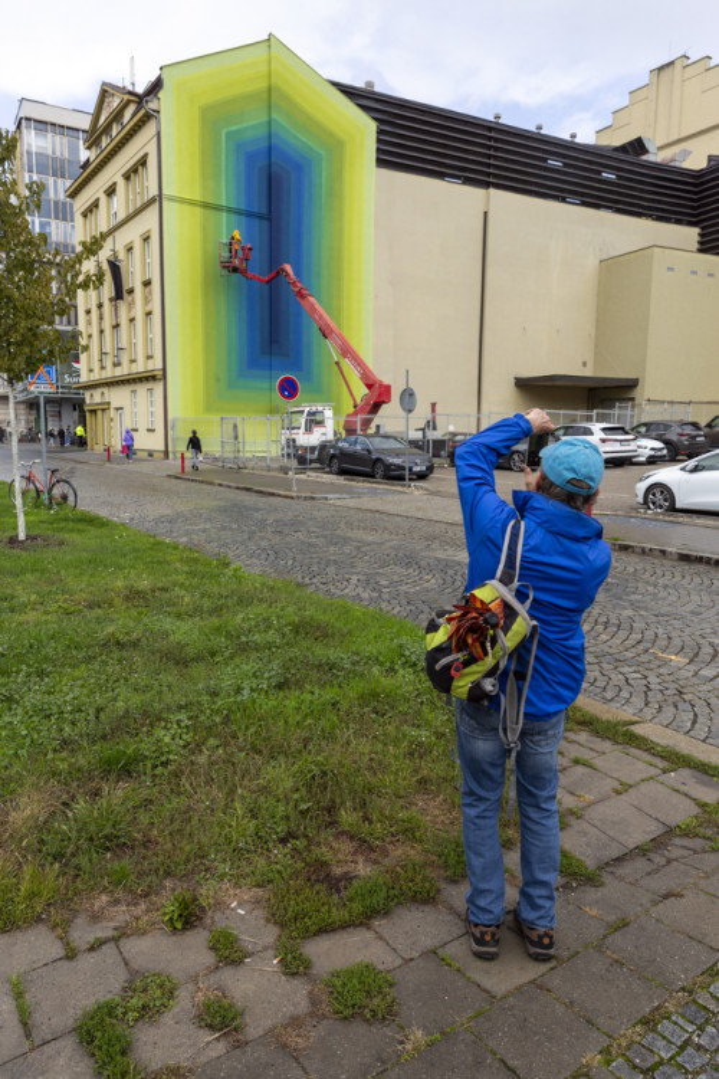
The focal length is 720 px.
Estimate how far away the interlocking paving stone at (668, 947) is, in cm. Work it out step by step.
Edge pixels: (603, 942), (718, 956)
True size ~ 40.5 cm
Size in pixels = sqrt((718 - 603)**2 + (956 - 942)**2) = 116 px
Distance from the camera = focal length * true size / size in pixels = 720 * 40.5 / 116 = 251.4 cm
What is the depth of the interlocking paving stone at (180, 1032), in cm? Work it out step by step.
Edge pixels: (192, 984), (149, 1070)
True size ~ 28.0 cm
Size in pixels = sqrt((192 - 149)**2 + (1070 - 984)**2) = 96 px
Distance from the camera = focal length * true size / size in pixels = 720 * 28.0 / 96 = 210.0 cm
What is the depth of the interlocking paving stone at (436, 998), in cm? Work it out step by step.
Edge pixels: (400, 1023), (476, 985)
True size ~ 26.8 cm
Size in pixels = sqrt((476 - 400)**2 + (1023 - 985)**2) = 85 px
Distance from the camera = focal length * true size / size in pixels = 720 * 26.8 / 85 = 227.0 cm
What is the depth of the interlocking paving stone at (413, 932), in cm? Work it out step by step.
Edge pixels: (387, 943), (456, 915)
True size ~ 26.9 cm
Size in pixels = sqrt((456 - 387)**2 + (943 - 915)**2) = 74 px
Distance from the camera = focal length * true size / size in pixels = 720 * 26.9 / 74 = 261.7 cm
